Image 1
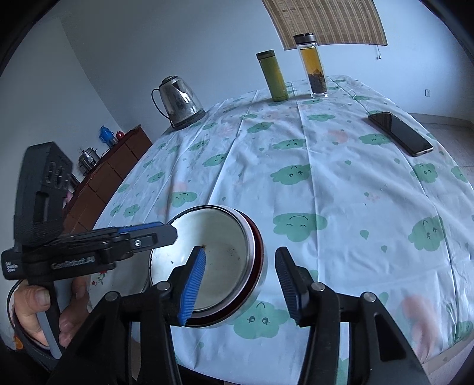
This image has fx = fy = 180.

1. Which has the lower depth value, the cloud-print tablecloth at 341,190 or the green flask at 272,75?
The cloud-print tablecloth.
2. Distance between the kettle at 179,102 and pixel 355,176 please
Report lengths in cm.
73.5 centimeters.
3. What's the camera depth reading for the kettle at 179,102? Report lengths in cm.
67.3 centimeters.
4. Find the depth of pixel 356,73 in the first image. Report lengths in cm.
120.7 centimeters.
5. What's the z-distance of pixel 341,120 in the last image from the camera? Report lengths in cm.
33.3 centimeters.
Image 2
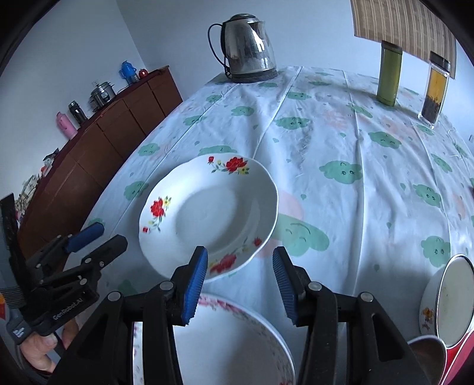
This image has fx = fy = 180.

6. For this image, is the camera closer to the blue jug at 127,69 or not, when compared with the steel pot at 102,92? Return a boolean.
False
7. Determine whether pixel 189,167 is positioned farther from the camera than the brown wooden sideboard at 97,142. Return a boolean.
False
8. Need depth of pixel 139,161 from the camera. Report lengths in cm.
35.6 centimeters.
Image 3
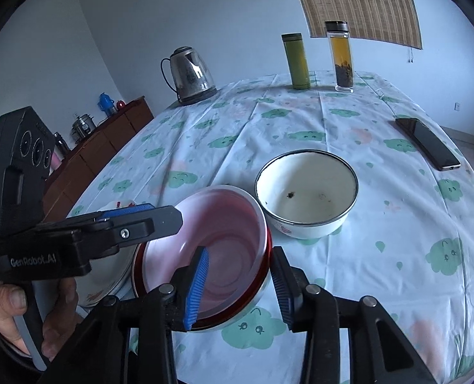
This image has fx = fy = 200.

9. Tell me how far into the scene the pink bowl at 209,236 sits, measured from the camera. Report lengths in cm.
19.5 centimeters.
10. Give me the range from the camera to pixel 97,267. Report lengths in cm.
23.5 centimeters.
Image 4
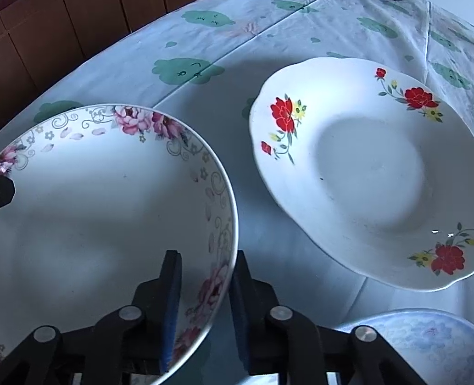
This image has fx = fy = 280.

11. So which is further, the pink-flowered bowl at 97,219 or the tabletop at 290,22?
The tabletop.
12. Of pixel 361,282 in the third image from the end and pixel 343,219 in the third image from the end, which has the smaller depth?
Pixel 361,282 in the third image from the end.
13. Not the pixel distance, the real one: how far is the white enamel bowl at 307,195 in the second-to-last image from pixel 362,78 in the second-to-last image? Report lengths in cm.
65.2 centimeters.
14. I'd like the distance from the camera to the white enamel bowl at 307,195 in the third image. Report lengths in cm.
23.4 centimeters.
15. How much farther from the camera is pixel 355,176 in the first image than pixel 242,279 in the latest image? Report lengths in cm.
13.1 centimeters.
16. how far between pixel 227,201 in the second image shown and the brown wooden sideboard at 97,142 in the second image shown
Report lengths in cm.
185.4 centimeters.
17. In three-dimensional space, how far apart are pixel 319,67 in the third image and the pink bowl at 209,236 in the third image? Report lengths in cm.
194.5 centimeters.
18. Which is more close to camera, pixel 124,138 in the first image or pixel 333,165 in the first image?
Pixel 333,165 in the first image.
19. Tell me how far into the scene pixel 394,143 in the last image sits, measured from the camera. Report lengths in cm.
18.2 centimeters.
